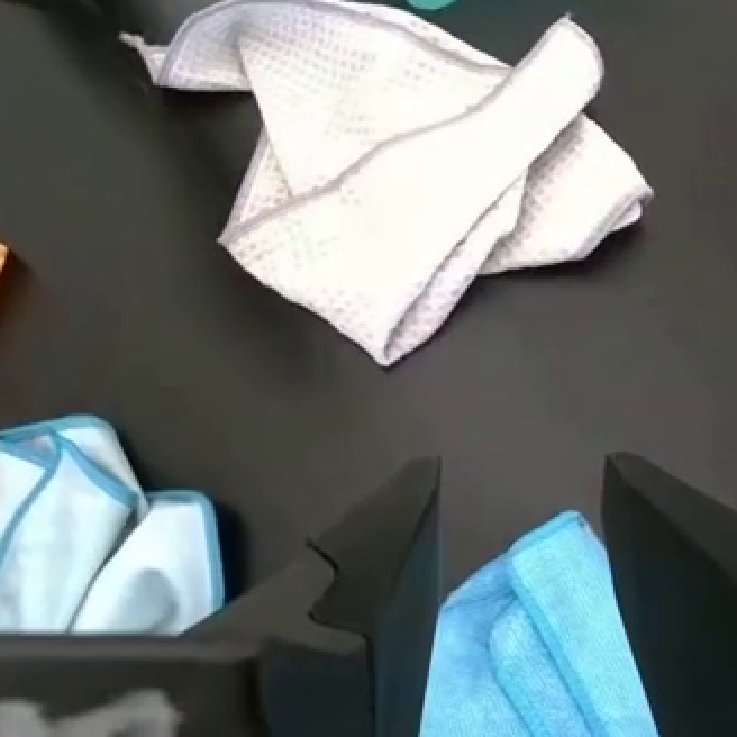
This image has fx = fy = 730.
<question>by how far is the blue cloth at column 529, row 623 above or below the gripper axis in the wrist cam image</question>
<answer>Down: 152 millimetres</answer>
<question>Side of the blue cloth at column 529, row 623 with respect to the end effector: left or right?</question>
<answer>Right</answer>
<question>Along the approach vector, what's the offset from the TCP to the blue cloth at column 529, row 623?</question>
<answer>Around 147 millimetres</answer>
